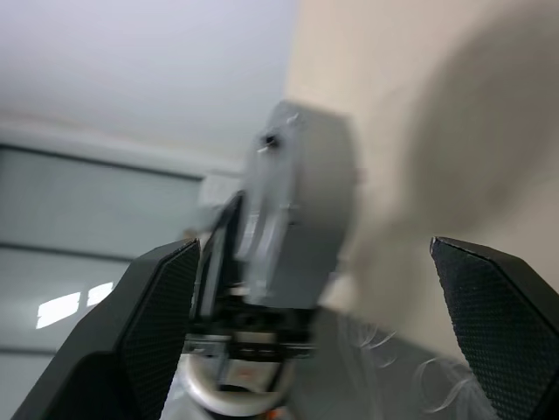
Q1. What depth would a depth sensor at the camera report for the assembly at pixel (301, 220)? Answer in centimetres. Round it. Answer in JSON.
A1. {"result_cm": 9}

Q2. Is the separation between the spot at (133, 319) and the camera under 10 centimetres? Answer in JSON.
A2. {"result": true}

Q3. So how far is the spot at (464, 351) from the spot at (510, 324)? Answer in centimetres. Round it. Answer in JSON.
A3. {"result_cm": 2}

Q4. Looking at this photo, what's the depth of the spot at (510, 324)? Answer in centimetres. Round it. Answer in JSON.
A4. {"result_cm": 7}

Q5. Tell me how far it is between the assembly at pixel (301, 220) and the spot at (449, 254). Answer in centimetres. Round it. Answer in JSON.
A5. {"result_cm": 4}

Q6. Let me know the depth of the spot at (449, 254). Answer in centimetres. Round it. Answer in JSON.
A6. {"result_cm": 9}

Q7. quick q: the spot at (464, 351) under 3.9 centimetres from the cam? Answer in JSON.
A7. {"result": false}

